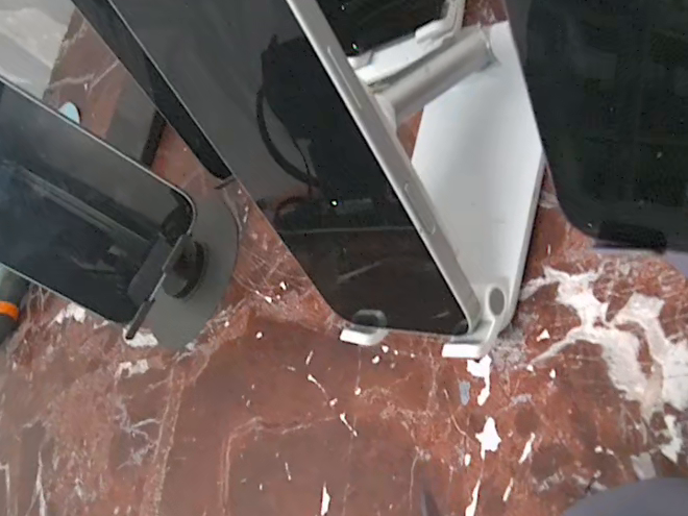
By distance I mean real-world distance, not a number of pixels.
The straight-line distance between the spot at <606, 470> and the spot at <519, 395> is 41mm.
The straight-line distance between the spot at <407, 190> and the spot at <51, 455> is 366mm.
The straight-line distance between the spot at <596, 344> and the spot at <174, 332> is 265mm.
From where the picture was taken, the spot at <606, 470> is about 201mm away.
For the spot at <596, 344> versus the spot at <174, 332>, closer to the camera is the spot at <596, 344>.
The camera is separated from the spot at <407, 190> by 206mm.
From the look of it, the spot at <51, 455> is 479mm from the camera.
